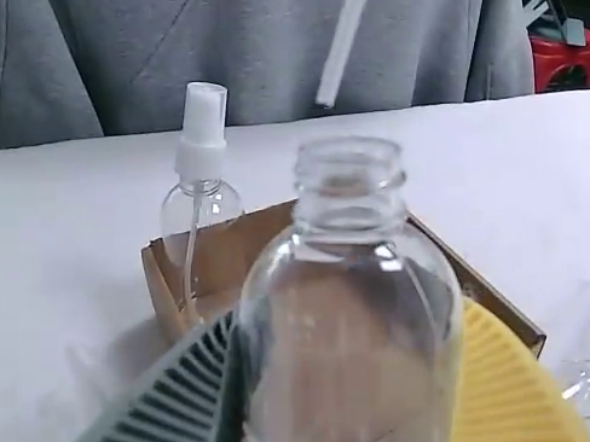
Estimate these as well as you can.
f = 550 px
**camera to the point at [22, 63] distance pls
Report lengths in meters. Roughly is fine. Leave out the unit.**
0.46

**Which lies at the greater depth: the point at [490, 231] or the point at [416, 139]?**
point at [416, 139]

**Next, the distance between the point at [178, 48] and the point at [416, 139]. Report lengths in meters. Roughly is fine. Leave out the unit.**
0.23

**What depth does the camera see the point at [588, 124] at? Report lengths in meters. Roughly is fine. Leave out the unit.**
0.50

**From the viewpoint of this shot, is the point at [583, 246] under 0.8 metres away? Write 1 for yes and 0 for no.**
1

